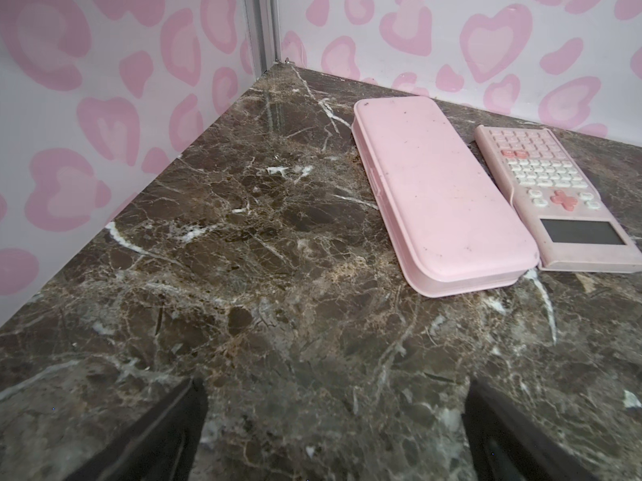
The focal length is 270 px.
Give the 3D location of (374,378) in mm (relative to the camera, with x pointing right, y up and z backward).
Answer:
(32, -76, -157)

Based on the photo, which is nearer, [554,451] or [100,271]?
[554,451]

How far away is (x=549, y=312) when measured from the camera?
0.593 feet

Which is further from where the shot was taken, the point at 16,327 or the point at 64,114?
the point at 64,114

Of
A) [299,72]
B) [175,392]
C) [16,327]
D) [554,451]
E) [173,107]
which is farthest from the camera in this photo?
[299,72]

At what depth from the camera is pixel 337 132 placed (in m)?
0.298

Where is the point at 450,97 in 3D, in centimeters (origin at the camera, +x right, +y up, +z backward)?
(17.7, 18.3, -35.9)

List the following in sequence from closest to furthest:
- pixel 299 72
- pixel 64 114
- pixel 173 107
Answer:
1. pixel 64 114
2. pixel 173 107
3. pixel 299 72

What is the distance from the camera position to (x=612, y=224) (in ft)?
0.683

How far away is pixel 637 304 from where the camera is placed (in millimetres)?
185

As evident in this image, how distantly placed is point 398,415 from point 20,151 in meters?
0.301

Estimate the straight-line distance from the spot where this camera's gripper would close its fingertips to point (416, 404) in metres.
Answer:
0.082

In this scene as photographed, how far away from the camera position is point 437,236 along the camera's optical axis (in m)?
0.179

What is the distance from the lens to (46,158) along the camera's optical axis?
215 mm

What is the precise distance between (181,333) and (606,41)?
0.480 m

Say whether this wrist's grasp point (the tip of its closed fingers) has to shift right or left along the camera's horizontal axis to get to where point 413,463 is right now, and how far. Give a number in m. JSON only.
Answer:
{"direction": "right", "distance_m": 0.043}

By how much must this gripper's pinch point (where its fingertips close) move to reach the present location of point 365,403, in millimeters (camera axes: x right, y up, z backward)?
(21, -35, -55)

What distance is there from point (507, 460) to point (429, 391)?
0.264 feet

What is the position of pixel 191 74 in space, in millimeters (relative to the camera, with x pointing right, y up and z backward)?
(-148, 179, -317)

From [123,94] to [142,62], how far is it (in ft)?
0.115

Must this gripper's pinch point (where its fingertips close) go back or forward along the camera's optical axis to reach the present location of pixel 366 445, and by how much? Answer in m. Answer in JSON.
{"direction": "forward", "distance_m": 0.044}

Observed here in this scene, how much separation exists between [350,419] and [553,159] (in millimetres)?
288

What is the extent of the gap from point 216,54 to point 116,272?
282 millimetres

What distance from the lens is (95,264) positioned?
0.653 ft

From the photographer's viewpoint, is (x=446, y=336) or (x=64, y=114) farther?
(x=64, y=114)

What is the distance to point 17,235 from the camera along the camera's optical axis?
212 millimetres

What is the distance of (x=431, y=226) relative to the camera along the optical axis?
18.4 cm
